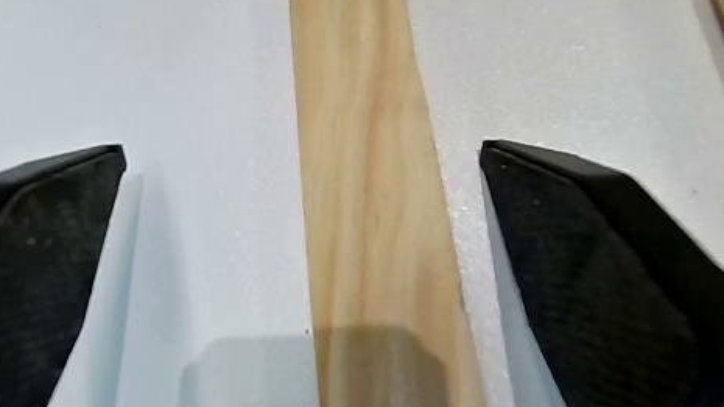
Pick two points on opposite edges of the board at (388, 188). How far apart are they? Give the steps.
Physical size ≈ 2.9 cm
Edge pixels: (304, 200), (440, 182)
Apparent size = √((440 - 304)² + (200 - 182)²) = 137 px
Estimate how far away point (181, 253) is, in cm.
10.8
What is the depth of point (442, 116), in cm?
11.0
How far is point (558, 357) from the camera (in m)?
0.074
